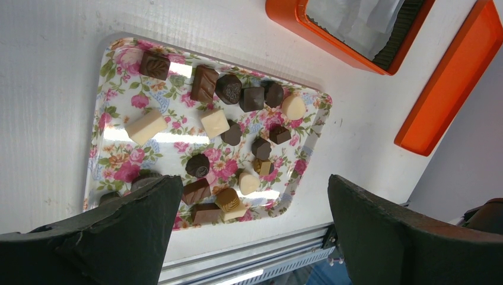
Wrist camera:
fingertip distance (the chocolate at 228,90) (meters): 0.149
gripper advance to level with the flowered tray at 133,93 (meters): 0.110
end effector lateral offset to the flowered tray (meters; positive means left): 0.113
